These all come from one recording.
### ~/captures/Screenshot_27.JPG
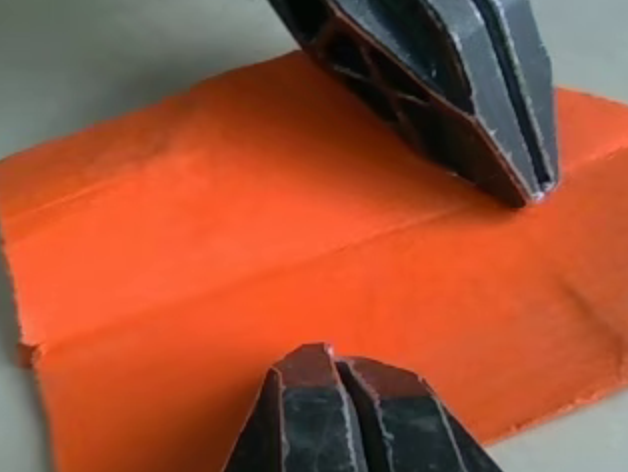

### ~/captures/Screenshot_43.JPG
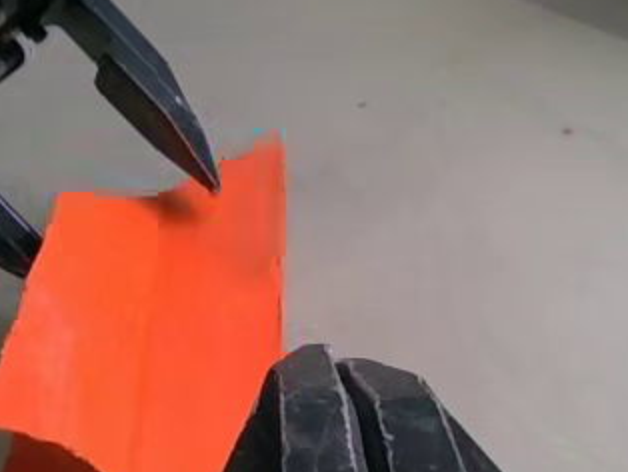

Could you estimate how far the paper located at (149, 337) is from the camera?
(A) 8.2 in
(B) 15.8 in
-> (A) 8.2 in
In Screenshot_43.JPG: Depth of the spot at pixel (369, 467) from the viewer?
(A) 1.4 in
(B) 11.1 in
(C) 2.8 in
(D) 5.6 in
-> (C) 2.8 in
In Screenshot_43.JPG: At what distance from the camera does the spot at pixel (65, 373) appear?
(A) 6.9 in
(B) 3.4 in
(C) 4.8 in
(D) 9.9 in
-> (A) 6.9 in
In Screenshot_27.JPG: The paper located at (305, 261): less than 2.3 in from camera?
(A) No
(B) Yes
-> (A) No
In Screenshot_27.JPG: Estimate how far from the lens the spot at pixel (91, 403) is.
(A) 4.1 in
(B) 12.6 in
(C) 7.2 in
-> (A) 4.1 in
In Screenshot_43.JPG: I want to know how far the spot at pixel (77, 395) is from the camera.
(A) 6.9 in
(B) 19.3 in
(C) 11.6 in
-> (A) 6.9 in
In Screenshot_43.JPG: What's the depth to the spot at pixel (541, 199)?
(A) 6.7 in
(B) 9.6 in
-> (B) 9.6 in
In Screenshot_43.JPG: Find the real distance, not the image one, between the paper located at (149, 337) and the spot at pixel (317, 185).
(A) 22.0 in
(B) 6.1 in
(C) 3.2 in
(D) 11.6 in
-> (C) 3.2 in
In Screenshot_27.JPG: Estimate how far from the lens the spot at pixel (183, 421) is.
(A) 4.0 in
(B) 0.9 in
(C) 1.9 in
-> (A) 4.0 in
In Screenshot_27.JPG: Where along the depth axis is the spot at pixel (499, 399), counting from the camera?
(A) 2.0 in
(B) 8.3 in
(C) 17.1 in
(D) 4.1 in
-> (D) 4.1 in
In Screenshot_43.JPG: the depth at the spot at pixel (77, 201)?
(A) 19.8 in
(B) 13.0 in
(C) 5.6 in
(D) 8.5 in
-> (D) 8.5 in
